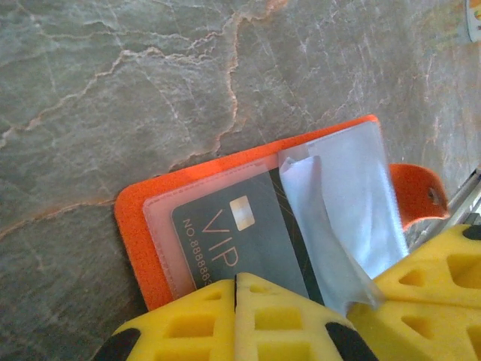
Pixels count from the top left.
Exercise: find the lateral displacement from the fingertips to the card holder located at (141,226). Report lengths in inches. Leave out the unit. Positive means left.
+1.1
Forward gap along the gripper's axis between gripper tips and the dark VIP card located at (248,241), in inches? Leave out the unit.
0.8
